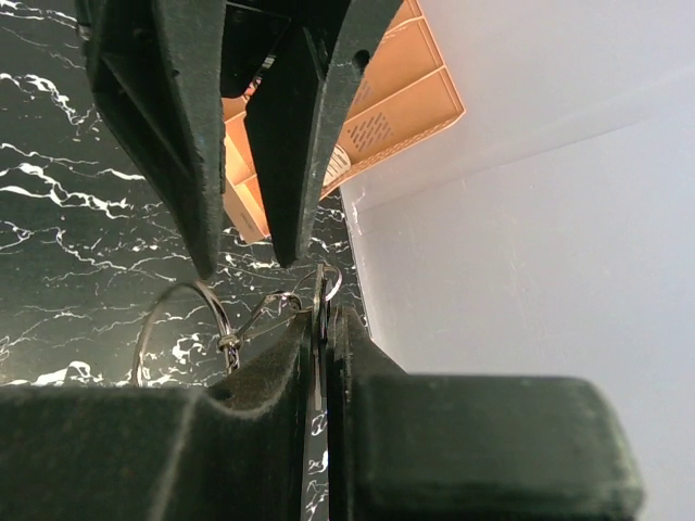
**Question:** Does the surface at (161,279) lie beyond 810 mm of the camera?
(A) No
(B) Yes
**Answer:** A

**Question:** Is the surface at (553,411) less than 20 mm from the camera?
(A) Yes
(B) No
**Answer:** B

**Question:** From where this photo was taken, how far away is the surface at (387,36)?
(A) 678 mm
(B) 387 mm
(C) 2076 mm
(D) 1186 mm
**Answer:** A

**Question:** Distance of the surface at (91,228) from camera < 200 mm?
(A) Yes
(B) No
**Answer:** B

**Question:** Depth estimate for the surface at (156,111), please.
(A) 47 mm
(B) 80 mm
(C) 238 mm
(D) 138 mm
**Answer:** D

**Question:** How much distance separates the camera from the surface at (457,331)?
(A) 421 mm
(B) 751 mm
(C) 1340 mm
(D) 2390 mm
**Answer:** B

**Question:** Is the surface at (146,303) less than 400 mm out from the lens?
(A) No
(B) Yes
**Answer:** A

